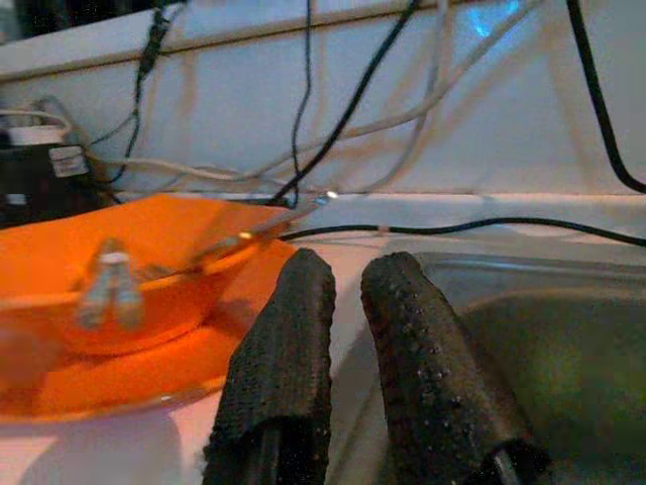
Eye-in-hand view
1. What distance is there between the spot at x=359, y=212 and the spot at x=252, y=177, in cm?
12.5 cm
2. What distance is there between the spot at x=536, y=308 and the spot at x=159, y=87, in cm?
44.2 cm
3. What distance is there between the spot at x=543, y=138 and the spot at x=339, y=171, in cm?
18.7 cm
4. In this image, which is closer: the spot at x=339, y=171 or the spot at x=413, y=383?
The spot at x=413, y=383
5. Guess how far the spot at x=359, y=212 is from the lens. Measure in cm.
41.4 cm
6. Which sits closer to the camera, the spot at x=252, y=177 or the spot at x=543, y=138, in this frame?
The spot at x=543, y=138
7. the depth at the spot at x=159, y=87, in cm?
46.4 cm
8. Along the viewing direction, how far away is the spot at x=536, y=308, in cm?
28.1 cm
